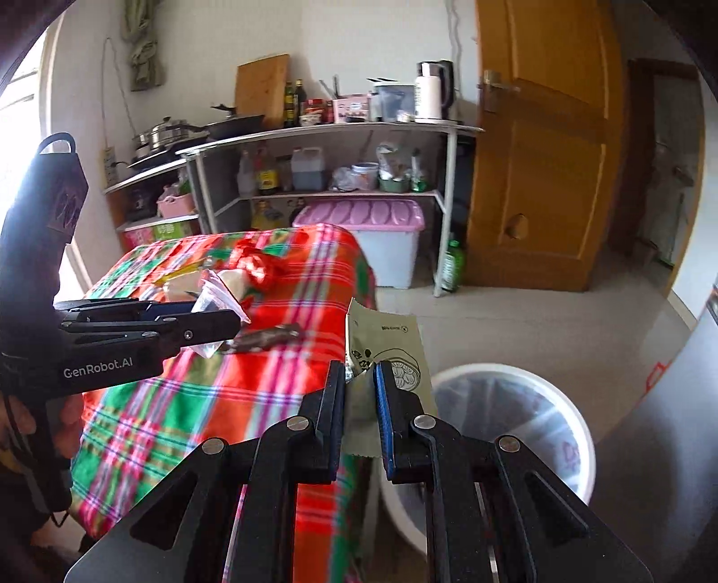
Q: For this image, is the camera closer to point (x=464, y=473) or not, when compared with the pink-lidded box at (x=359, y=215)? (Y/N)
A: Y
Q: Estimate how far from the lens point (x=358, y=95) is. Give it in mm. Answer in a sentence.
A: In camera coordinates, point (x=358, y=95) has a depth of 912 mm.
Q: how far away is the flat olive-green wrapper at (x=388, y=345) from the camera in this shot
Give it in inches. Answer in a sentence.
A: The camera sees the flat olive-green wrapper at (x=388, y=345) at a depth of 5.6 in.
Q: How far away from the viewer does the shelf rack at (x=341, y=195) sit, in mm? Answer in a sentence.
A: The shelf rack at (x=341, y=195) appears at a camera distance of 1241 mm.
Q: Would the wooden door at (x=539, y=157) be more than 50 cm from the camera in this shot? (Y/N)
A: Y
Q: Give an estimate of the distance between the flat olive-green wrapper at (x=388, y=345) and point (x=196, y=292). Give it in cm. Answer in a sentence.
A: The flat olive-green wrapper at (x=388, y=345) and point (x=196, y=292) sit about 33.9 cm from each other.
